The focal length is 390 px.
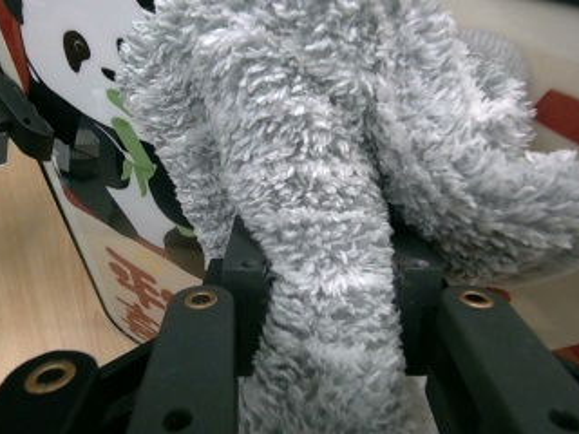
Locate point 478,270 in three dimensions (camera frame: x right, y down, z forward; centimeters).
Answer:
(4.1, 1.2, 8.5)

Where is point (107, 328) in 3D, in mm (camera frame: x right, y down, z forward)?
(-160, 98, 341)

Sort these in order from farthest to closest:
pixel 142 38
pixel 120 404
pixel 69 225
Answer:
pixel 69 225 → pixel 142 38 → pixel 120 404

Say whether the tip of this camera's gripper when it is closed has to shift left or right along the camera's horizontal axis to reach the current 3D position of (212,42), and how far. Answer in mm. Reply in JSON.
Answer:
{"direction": "left", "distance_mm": 22}

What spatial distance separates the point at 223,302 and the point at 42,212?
1.364 ft

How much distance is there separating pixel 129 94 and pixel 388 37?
58 millimetres

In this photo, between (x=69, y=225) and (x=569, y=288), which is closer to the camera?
(x=569, y=288)

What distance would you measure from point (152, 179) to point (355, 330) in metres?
0.124

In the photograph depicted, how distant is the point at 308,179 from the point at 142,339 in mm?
294

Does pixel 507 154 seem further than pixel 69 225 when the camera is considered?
No

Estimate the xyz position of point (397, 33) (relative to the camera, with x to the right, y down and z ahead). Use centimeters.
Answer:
(1.9, -3.2, 6.9)

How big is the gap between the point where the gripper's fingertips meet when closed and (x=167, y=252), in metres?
0.115

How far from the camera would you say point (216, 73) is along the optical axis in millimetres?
78

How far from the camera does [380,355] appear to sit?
0.240 feet

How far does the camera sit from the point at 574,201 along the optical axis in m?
0.069

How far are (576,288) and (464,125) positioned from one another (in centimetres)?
4.3

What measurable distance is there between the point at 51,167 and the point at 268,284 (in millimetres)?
181

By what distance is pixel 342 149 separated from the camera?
77 mm

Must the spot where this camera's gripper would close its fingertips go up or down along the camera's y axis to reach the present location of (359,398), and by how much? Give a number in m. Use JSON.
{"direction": "down", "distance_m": 0.027}

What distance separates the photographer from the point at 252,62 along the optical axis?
7.6cm

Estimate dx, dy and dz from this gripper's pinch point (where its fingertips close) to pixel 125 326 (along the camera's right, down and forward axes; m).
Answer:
(-0.142, 0.084, 0.208)

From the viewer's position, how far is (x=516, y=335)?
0.062 meters

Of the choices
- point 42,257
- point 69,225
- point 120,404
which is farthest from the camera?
point 42,257

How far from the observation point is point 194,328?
0.063 metres

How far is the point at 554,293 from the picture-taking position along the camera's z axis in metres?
0.085

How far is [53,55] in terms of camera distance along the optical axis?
0.148 m
